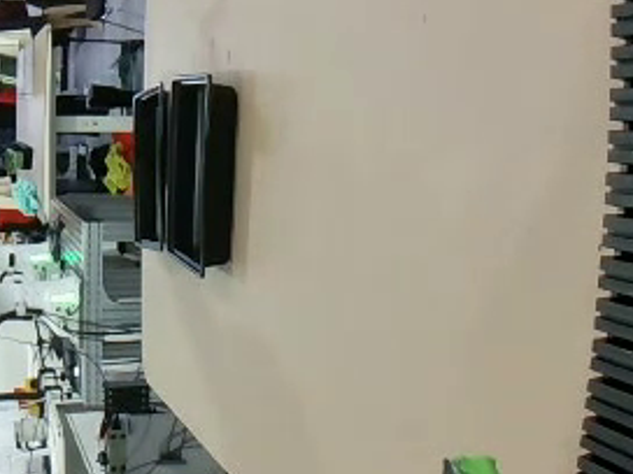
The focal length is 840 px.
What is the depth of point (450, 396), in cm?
44.3
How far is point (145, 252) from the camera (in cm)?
114.0
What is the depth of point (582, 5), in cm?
33.1
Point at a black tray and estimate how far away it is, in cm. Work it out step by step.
Position in the image: (203, 105)
Edges: (196, 273), (203, 75)
Span in pixels = √((203 - 196)² + (273 - 75)²) = 198 px
True span ≈ 19.5 cm
Distance = focal length × true span / span in pixels = 840 × 19.5 / 198 = 82.7 cm
